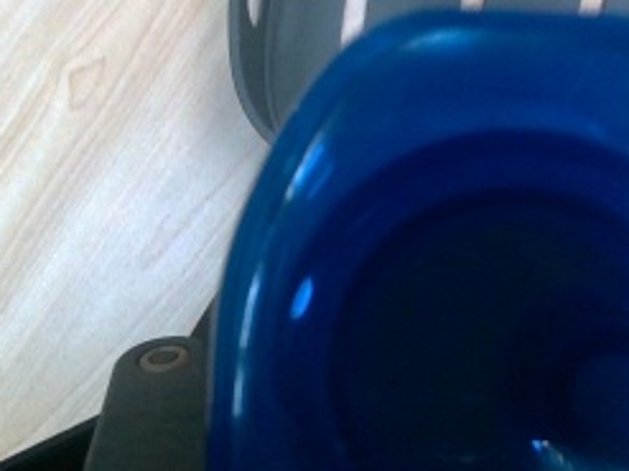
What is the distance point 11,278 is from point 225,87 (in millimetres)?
105

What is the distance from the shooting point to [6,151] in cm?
21.5

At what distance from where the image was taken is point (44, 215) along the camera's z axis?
0.694 ft

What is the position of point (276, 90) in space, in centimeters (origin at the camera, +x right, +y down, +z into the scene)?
(-1.3, -5.1, 19.8)

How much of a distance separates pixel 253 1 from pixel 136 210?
83 mm

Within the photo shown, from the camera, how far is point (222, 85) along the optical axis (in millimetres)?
202

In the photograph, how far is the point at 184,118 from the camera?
0.670ft

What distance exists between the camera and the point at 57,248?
0.210 m

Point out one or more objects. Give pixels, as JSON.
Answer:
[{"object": "blue bottle", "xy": [520, 311]}]

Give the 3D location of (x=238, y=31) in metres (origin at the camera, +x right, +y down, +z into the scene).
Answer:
(-0.022, -0.060, 0.166)

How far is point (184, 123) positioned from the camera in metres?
0.204

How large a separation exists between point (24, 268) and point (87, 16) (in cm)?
9.5

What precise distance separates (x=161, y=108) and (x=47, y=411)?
0.117 metres

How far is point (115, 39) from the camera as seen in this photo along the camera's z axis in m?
0.209

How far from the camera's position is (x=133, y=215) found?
0.676 feet
